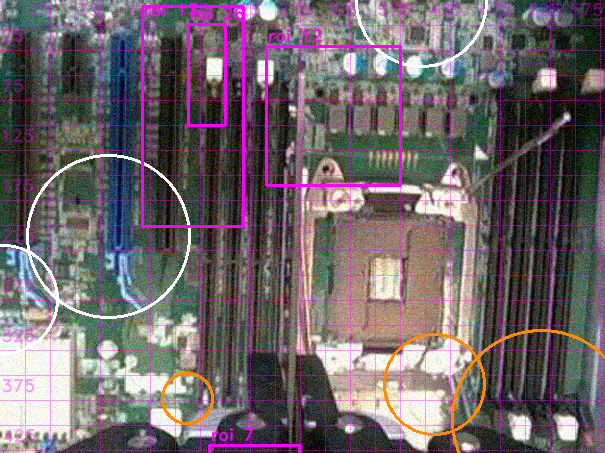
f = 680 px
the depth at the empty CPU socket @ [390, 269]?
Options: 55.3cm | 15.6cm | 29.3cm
29.3cm
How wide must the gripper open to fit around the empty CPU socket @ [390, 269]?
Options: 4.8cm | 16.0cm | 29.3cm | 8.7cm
4.8cm
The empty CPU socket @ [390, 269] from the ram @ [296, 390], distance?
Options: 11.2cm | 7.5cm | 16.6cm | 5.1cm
16.6cm
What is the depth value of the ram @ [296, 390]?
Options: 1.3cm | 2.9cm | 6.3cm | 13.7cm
13.7cm
